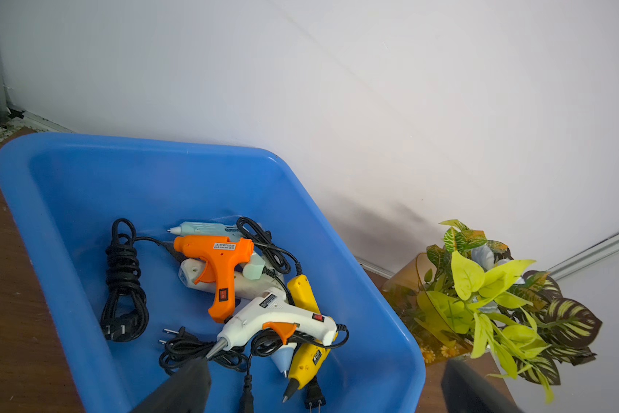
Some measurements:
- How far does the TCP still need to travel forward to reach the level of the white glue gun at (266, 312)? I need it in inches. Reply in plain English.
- In the gripper's forward direction, the gap from the tips to the white glue gun at (266, 312) measures 5.7 inches.
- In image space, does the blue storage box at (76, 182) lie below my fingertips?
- No.
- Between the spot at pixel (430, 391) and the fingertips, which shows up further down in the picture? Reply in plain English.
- In the picture, the spot at pixel (430, 391) appears further down.
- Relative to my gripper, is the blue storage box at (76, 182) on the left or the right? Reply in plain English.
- Horizontally, the blue storage box at (76, 182) is offset from the gripper to the left.
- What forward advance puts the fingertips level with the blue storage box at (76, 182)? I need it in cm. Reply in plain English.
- The blue storage box at (76, 182) lies ahead of the gripper tips, along the gripper axis, by 17.1 centimeters.
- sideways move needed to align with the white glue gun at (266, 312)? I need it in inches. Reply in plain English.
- Measured left/right from the fingertips, the white glue gun at (266, 312) sits 2.5 inches to the left.
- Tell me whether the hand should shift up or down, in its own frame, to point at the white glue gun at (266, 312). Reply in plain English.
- In gripper coordinates, the vertical direction toward the white glue gun at (266, 312) is down.
